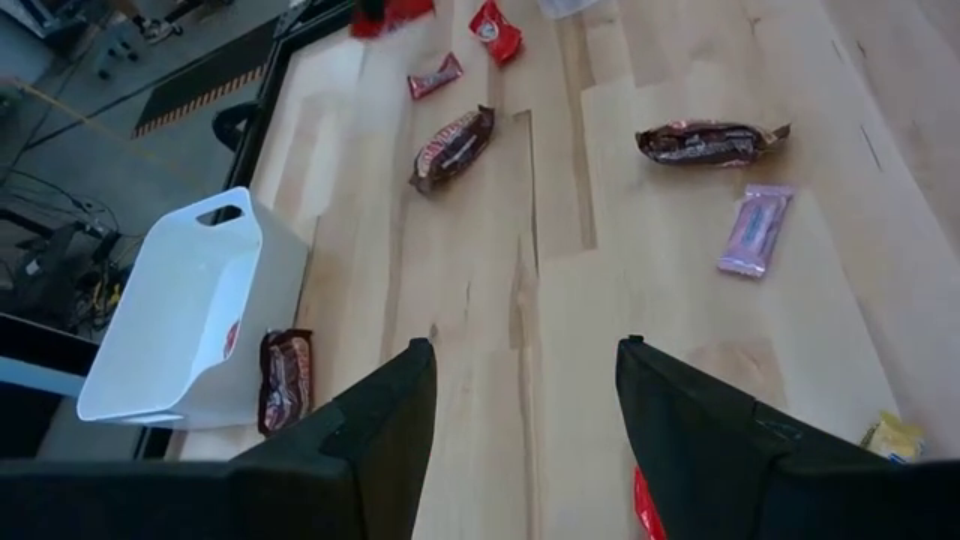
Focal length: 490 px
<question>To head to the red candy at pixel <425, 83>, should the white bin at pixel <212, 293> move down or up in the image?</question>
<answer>up</answer>
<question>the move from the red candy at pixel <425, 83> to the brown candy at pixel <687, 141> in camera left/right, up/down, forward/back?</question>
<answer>right 19.2 cm, down 11.2 cm, back 18.8 cm</answer>
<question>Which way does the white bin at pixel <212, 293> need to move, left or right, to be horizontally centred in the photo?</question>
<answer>right</answer>
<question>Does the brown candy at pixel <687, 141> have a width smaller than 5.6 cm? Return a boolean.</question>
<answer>true</answer>
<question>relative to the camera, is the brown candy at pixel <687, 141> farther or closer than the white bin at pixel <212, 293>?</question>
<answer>closer</answer>
